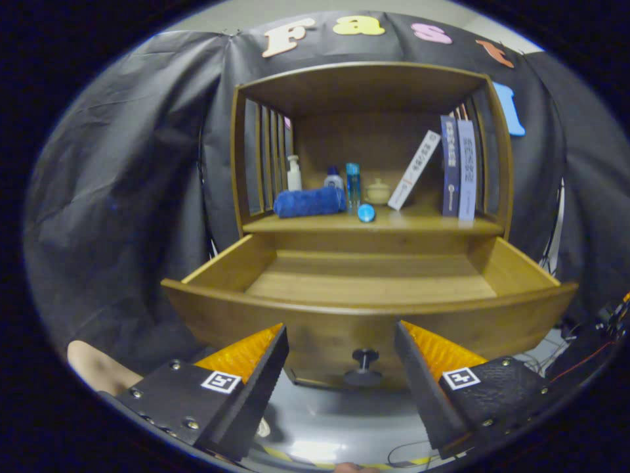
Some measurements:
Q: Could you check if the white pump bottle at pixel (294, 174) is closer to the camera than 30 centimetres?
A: no
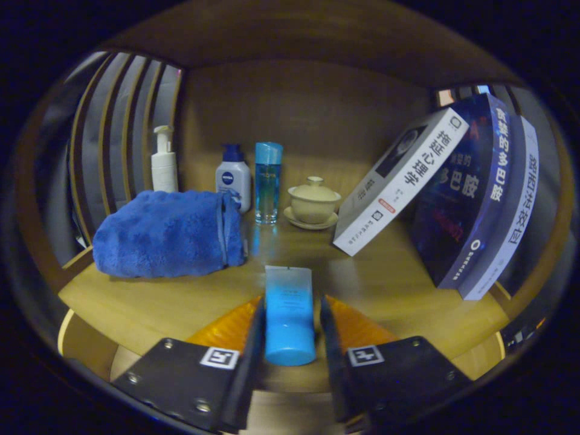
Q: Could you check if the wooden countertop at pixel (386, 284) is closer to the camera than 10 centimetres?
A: no
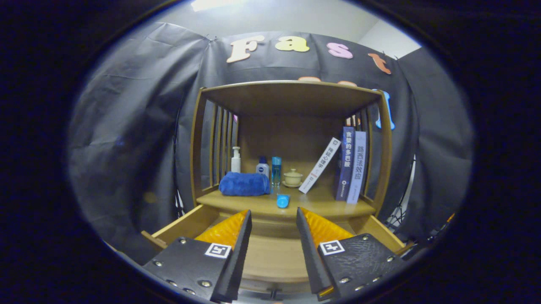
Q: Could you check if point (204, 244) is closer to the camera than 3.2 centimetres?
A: no
